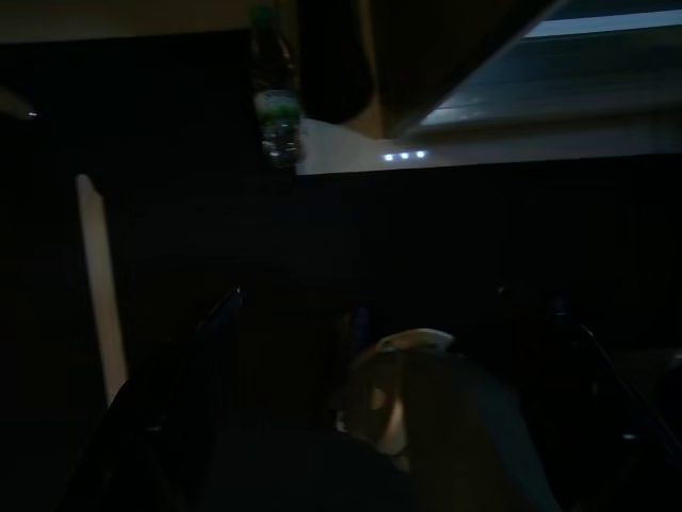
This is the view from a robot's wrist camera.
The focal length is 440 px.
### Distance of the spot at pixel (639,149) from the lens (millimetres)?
roughly 794 millimeters

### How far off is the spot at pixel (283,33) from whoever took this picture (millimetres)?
roughly 611 millimeters

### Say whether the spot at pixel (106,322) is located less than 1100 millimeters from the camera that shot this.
yes

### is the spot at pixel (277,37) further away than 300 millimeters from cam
yes

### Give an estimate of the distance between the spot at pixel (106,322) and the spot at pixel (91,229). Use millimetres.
roughly 139 millimeters

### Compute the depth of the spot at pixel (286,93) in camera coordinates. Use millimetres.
roughly 580 millimeters

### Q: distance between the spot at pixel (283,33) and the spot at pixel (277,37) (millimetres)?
roughly 27 millimeters

